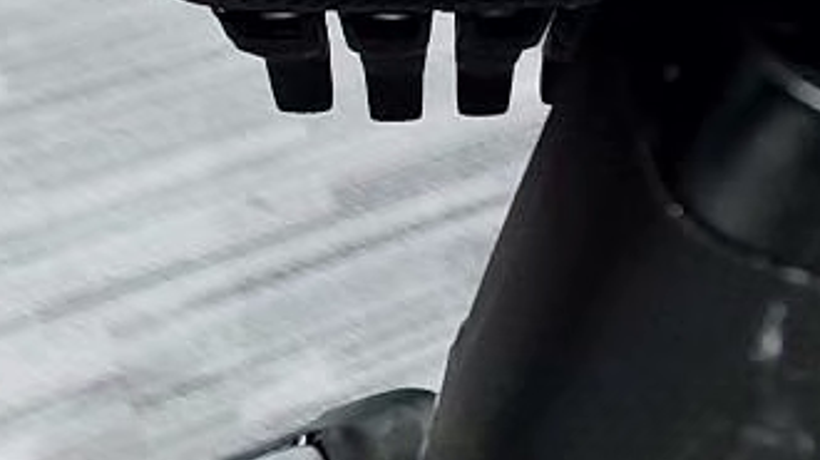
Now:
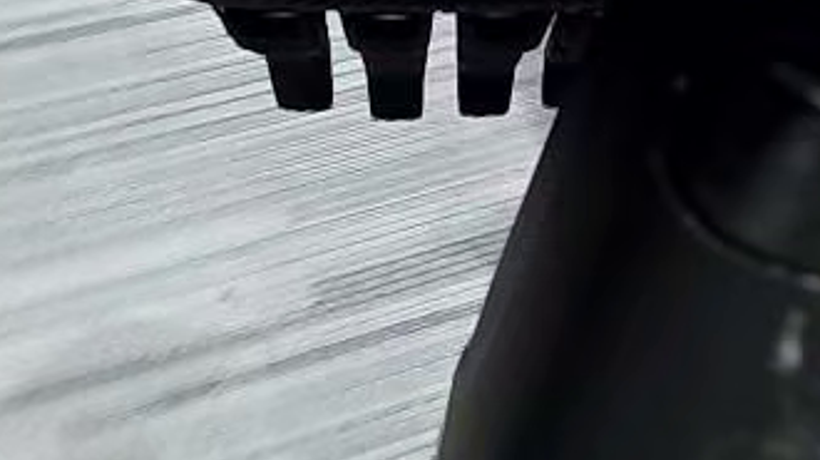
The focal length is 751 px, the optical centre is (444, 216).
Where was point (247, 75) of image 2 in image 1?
hidden
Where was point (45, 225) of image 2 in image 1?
[80, 146]
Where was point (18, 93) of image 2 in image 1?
[46, 30]
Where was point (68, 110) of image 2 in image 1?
[94, 43]
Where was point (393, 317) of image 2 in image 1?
[410, 214]
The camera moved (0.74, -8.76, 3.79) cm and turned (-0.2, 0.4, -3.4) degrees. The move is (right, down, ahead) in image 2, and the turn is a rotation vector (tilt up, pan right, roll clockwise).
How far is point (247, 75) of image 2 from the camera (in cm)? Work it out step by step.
Same point in image 1: hidden, so can't triangulate
Estimated depth ≈ 66.4 cm
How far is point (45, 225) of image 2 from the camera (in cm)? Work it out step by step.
Same point in image 1: (80, 146)
Lens distortion: small
Corrected for the turn = (80, 146) rotated by (0.2, -0.4, 3.4) degrees = (78, 121)
Shift in y = 121 - 225 = -104 px
Pixels from centre = 121 - 216 = -95 px
Depth = (focal length · move down - pixels from centre · move ahead) / shift = (751 · (-8.76) - (-95) · 3.79) / (-104) = (-6578.76 - (-360.05)) / (-104) = -6218.71 / (-104) = 59.8 cm
